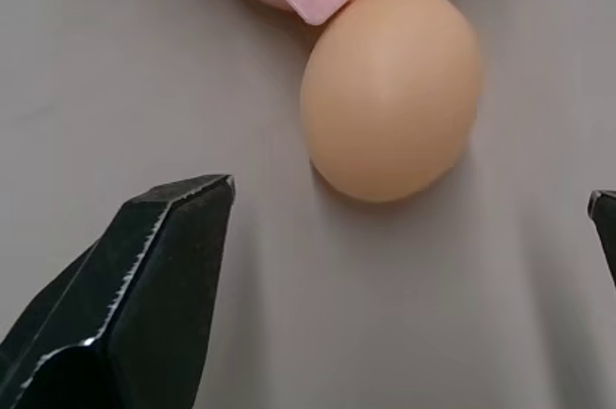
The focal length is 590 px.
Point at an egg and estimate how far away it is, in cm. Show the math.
Location: (392, 78)
Edge pixels: (307, 67), (472, 122)
Size in pixels = √((472 - 307)² + (122 - 67)²) = 174 px
Real size ≈ 3.6 cm
Depth = focal length × real size / size in pixels = 590 × 3.6 / 174 = 12.2 cm
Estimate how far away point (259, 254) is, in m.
0.124
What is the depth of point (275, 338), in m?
0.118
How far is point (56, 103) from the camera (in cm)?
12.6
